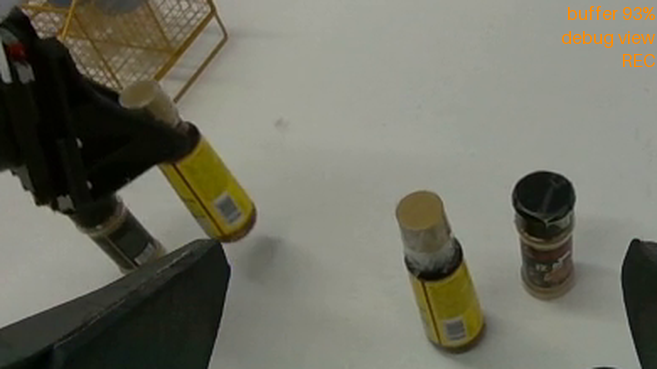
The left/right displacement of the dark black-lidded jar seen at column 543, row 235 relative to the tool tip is 8 cm to the right.
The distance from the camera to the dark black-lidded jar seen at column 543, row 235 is 43 cm.
